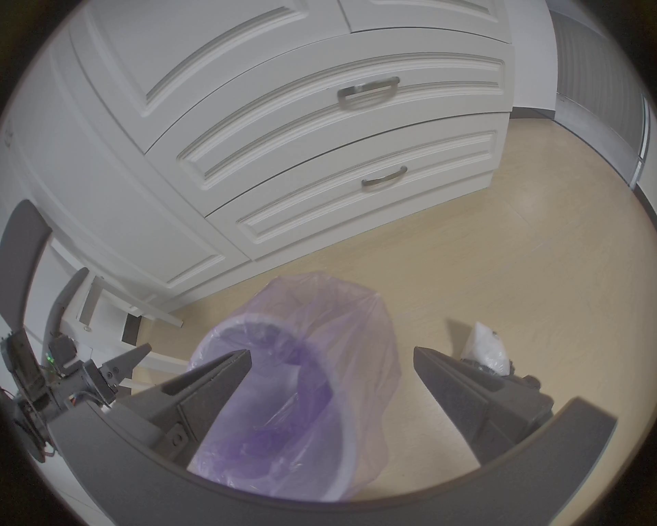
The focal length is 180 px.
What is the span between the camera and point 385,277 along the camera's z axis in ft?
1.355

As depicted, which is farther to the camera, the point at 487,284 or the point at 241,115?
the point at 487,284

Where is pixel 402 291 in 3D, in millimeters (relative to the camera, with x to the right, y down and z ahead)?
(169, 64, 381)

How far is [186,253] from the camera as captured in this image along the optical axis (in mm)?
395

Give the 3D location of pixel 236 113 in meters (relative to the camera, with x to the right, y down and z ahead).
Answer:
(-0.140, -0.230, 0.202)

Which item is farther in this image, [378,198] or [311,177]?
[378,198]

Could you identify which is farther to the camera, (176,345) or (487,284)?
(176,345)

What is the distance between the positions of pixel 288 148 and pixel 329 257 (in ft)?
0.987

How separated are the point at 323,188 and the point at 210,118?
247 mm

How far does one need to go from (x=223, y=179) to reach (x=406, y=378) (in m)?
0.511

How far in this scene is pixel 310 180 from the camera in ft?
1.091

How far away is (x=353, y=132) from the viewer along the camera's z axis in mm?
268

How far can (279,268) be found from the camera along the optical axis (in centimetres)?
53.7

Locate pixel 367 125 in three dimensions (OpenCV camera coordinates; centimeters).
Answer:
(6.9, -24.3, 26.0)

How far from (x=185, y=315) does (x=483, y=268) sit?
0.990 m

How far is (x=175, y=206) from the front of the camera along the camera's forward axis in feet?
0.950

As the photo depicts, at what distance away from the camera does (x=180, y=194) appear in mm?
275

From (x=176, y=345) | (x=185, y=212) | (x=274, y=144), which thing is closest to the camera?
(x=274, y=144)

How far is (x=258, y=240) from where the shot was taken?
429mm

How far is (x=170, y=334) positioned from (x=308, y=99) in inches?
35.94

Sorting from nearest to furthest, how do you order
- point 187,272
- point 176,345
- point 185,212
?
point 185,212
point 187,272
point 176,345

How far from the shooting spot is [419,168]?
13.77 inches

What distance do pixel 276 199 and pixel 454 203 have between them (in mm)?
503
